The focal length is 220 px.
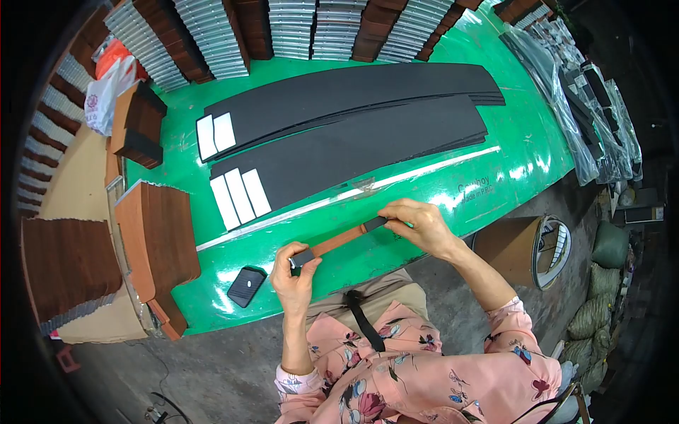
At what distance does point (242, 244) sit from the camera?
0.329m

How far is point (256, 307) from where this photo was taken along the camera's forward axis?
1.067ft

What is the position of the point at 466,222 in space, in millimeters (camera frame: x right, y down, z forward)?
(242, 20, 404)

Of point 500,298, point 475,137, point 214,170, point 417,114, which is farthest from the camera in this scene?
point 475,137

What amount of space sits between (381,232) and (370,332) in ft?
0.645

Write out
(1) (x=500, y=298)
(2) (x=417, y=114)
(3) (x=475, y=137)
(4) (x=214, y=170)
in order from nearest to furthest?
(1) (x=500, y=298) < (4) (x=214, y=170) < (2) (x=417, y=114) < (3) (x=475, y=137)

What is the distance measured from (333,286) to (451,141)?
35.5cm

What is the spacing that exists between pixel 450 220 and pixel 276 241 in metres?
0.328

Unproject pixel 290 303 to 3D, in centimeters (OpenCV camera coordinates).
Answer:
(-8.4, 12.9, 28.2)

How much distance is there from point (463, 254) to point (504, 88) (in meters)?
0.577

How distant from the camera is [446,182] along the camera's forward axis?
1.303ft

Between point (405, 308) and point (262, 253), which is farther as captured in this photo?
point (405, 308)

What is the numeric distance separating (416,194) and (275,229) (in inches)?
10.10

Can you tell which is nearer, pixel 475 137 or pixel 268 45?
pixel 268 45

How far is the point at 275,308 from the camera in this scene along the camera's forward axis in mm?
333

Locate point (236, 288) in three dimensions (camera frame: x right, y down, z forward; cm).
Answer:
(-18.6, 12.3, 30.7)

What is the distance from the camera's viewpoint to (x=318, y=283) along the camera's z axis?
34.5 cm

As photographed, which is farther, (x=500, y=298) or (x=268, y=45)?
(x=268, y=45)

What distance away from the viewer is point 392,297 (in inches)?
18.15

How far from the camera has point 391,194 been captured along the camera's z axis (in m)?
0.379

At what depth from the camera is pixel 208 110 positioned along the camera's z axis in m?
0.318

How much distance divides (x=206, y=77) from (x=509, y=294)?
0.715m

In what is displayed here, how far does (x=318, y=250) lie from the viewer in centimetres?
29.2
